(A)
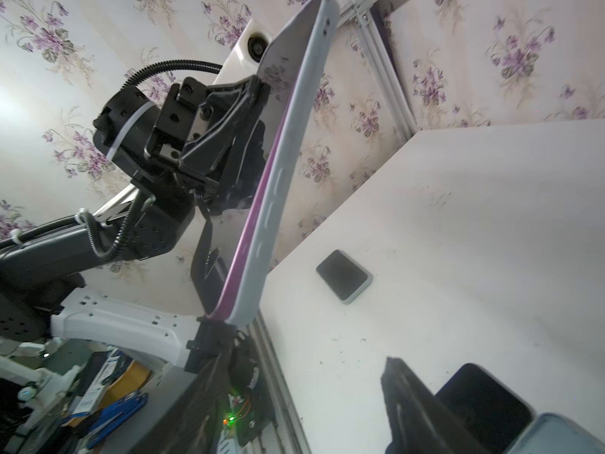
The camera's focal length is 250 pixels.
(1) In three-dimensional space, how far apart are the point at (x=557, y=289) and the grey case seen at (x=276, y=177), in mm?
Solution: roughly 390 mm
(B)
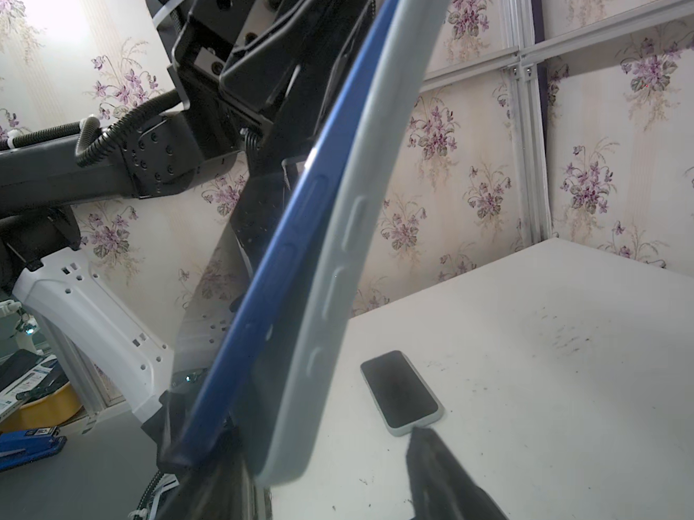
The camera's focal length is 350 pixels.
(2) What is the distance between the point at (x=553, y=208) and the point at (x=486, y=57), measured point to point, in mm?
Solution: roughly 360 mm
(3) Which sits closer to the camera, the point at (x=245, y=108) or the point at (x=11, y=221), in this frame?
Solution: the point at (x=245, y=108)
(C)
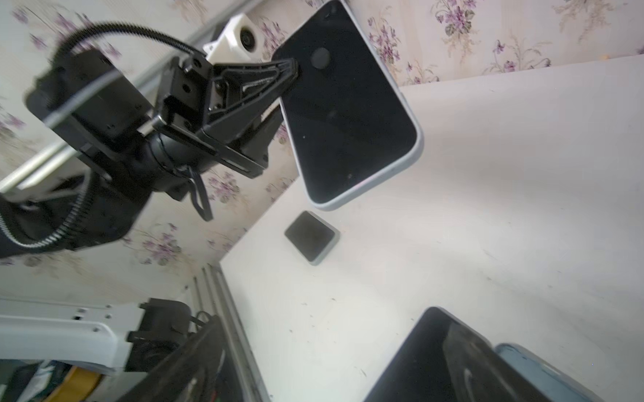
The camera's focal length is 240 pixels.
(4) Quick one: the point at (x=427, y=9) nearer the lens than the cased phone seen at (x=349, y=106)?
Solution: no
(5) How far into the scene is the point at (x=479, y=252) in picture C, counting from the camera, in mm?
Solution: roughly 304 mm
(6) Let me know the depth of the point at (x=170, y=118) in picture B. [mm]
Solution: roughly 237 mm
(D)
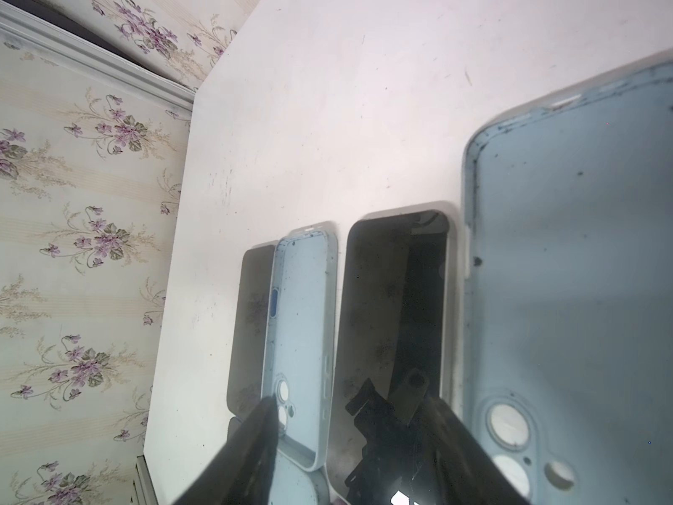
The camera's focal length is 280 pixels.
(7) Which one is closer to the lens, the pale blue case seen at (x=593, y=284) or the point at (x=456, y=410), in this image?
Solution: the pale blue case seen at (x=593, y=284)
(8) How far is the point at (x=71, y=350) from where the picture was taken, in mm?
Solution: roughly 557 mm
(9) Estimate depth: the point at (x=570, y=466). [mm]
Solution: roughly 94 mm
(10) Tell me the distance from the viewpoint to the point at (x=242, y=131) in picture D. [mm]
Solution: roughly 385 mm
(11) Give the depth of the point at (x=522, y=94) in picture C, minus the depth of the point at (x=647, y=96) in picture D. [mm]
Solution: 340 mm
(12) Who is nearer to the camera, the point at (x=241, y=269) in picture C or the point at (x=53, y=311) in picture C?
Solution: the point at (x=53, y=311) in picture C
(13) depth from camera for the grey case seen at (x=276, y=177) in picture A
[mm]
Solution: roughly 106 mm
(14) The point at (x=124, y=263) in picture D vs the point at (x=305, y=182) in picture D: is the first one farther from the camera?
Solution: yes
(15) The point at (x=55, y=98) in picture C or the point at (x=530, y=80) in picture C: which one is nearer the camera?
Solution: the point at (x=55, y=98) in picture C
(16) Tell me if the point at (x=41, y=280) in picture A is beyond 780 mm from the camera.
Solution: no
